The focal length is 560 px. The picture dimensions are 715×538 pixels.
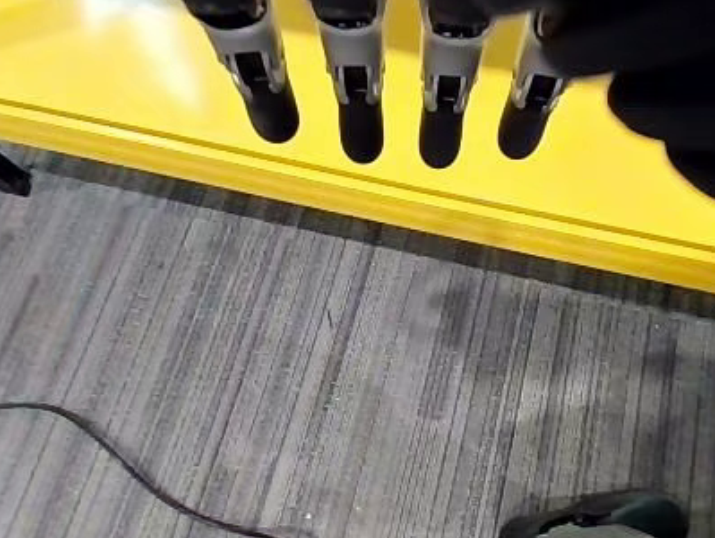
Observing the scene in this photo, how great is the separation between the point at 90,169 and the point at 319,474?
0.48 meters

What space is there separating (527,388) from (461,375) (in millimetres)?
72

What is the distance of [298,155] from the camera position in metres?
0.45

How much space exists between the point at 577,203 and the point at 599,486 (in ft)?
1.01

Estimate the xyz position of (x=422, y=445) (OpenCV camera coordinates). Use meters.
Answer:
(0.068, 0.188, 0.580)

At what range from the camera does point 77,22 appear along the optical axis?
0.51 metres

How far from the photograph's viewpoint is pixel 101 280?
0.70 metres

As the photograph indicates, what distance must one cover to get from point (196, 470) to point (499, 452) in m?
0.32

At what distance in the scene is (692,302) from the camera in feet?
1.89

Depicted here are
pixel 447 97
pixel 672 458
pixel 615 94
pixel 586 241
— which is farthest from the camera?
pixel 672 458

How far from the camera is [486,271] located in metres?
0.63

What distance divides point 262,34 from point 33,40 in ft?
1.60

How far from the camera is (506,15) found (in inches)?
2.58

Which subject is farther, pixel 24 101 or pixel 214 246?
pixel 214 246

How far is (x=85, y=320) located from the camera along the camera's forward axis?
0.69m

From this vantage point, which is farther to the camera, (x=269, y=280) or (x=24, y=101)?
(x=269, y=280)

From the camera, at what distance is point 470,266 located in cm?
63.4

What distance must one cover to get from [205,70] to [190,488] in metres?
0.42

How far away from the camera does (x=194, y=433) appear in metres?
0.62

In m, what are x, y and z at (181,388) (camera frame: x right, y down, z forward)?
(-0.195, 0.135, 0.642)

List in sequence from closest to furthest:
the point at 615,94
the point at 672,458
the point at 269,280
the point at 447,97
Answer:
1. the point at 615,94
2. the point at 447,97
3. the point at 672,458
4. the point at 269,280

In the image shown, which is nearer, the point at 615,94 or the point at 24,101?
the point at 615,94

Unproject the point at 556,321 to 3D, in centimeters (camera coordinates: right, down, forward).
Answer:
(21.9, 5.8, 59.5)
